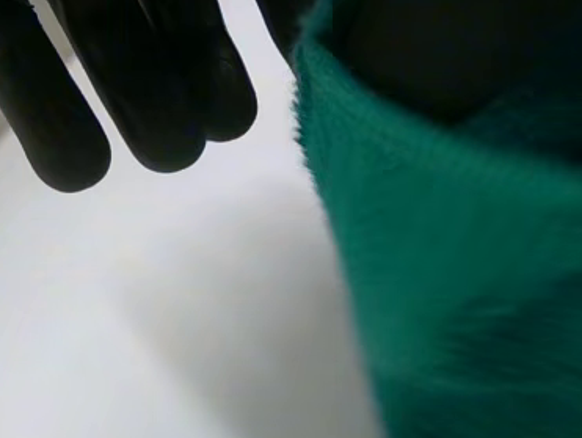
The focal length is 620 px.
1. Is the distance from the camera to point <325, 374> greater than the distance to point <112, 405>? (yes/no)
No.
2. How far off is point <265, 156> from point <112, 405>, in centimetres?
13.5
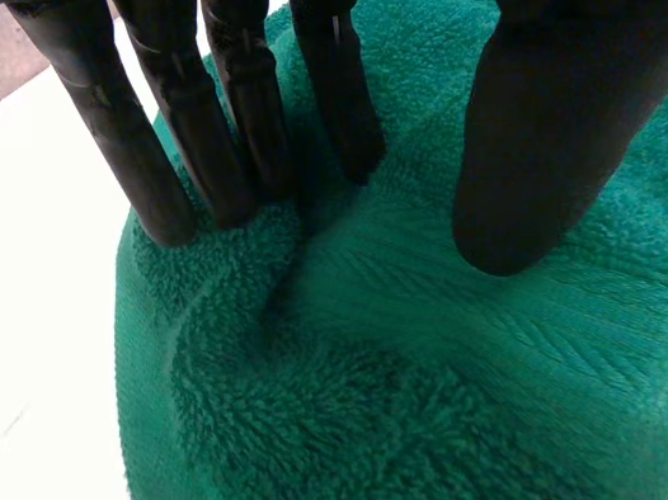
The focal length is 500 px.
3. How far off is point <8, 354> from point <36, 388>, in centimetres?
3.1
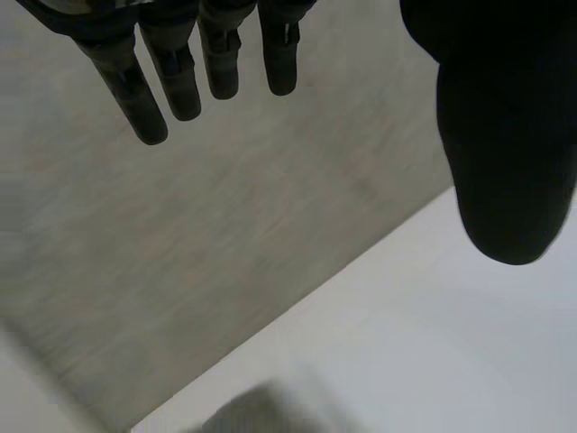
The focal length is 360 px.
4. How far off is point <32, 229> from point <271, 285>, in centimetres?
37.4
